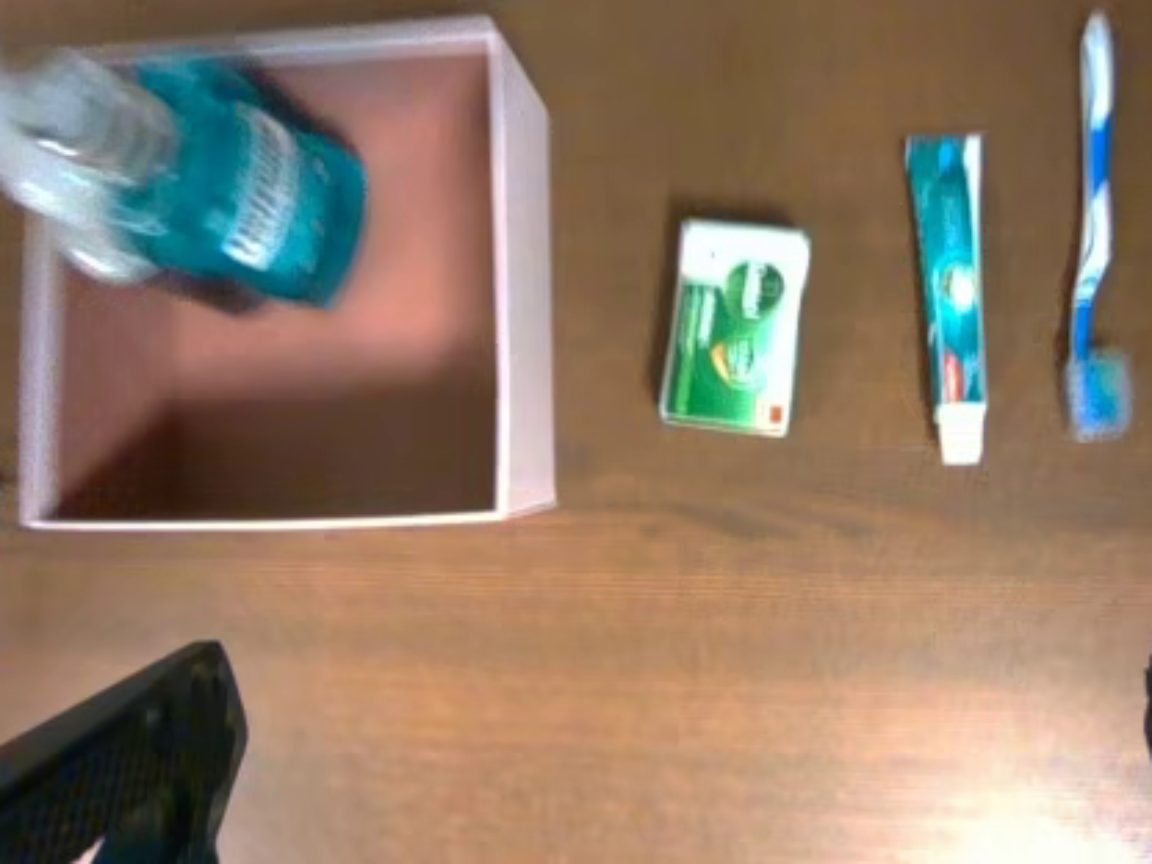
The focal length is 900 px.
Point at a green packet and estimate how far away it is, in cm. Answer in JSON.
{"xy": [743, 258], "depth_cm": 39.5}
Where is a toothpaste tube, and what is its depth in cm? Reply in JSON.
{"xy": [940, 156], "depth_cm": 41.0}
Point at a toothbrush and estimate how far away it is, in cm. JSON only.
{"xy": [1100, 391], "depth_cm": 39.0}
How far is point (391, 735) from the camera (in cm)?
42.0
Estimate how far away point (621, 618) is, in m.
0.414
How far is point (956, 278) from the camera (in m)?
0.395
